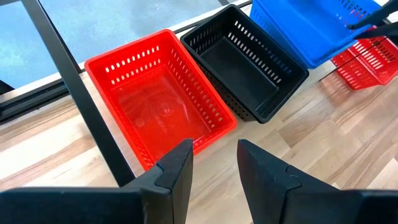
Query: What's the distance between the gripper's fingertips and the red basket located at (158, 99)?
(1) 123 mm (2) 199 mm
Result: 2
